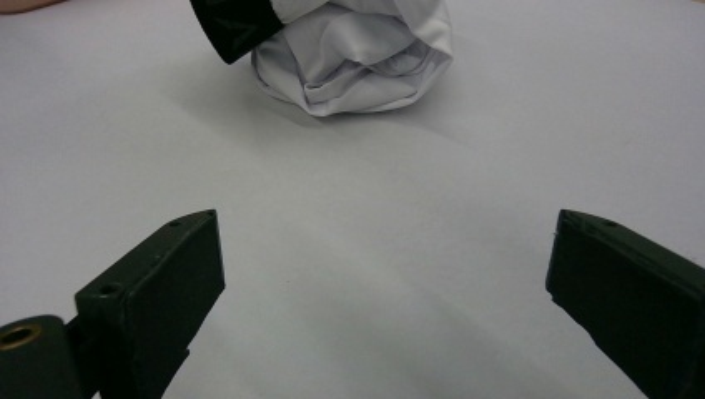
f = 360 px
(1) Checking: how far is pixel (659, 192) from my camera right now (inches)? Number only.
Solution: 6.5
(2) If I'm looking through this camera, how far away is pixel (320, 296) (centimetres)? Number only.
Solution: 13.5
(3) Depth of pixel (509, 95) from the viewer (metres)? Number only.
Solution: 0.217
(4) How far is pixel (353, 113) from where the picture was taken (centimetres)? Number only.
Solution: 20.7
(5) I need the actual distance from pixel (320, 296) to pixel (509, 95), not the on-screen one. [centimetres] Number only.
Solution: 16.7
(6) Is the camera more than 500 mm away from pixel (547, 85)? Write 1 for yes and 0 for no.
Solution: 0
